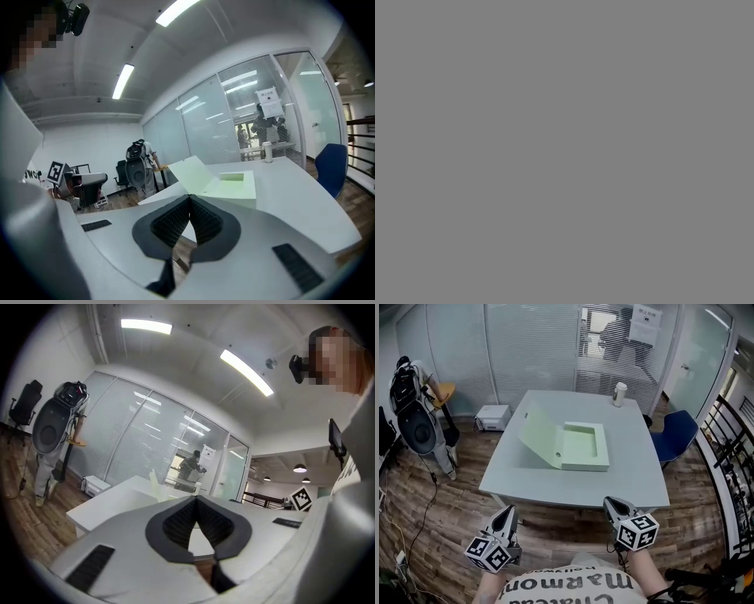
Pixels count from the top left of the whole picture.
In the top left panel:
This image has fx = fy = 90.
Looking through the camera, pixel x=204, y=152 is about 1.834 meters away.
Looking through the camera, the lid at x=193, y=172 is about 0.579 meters away.
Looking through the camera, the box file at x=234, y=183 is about 0.537 meters away.
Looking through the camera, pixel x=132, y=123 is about 3.203 meters away.
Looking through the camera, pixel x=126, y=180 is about 2.618 meters away.
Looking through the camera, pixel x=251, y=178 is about 0.429 meters away.
